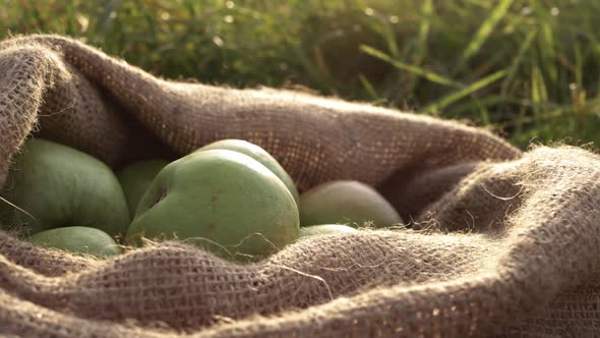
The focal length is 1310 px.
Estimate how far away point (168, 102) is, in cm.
69.3
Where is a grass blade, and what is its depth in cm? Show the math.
Pixel: (410, 67)
Edges: (360, 48), (460, 87)
Apparent span = √((460 - 360)² + (87 - 48)²) = 107 px
Physical span ≈ 7.3 cm
Depth = focal length × physical span / apparent span = 1310 × 7.3 / 107 = 89.4 cm
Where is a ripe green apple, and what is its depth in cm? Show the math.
Pixel: (218, 207)
Edges: (140, 201), (297, 213)
Apparent span = √((297 - 140)² + (213 - 201)²) = 157 px
Physical span ≈ 7.1 cm
Depth = focal length × physical span / apparent span = 1310 × 7.1 / 157 = 59.2 cm
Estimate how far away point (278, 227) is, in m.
0.599
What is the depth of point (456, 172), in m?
0.745
